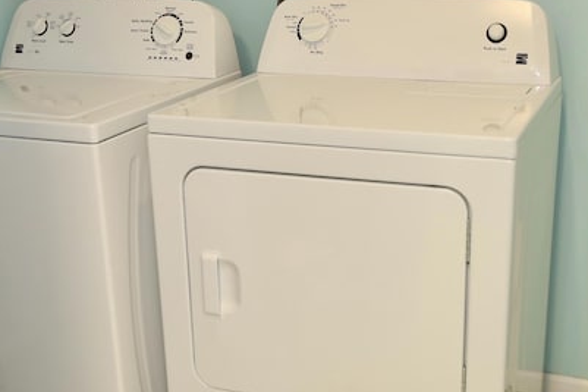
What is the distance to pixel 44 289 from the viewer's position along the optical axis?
1.79 m

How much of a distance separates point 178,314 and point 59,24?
0.94 metres

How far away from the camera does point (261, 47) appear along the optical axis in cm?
228

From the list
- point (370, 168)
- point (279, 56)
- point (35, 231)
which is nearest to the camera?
point (370, 168)

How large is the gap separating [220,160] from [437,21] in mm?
673

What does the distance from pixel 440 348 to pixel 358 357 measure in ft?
0.53

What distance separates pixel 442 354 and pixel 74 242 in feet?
2.48

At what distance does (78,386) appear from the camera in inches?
72.3

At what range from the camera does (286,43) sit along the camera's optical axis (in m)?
2.10

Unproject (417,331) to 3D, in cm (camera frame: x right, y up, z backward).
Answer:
(22, -25, -155)

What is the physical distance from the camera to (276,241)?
1.61 m

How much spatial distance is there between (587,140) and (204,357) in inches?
40.9

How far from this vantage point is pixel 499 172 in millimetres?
1408

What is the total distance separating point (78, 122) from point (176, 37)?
1.86ft

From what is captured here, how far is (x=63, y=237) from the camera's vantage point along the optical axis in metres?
1.73

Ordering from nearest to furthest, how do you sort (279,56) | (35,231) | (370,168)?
(370,168) → (35,231) → (279,56)

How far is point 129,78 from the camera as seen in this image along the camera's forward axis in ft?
7.05

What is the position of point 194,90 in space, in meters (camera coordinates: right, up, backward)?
(-0.23, 0.24, -1.99)

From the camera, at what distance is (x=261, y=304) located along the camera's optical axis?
5.44ft

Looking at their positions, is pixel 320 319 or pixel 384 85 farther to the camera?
pixel 384 85

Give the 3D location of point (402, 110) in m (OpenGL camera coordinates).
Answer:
(0.21, 0.16, -1.63)

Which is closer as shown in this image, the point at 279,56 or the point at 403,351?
the point at 403,351

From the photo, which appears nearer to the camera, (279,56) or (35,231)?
(35,231)
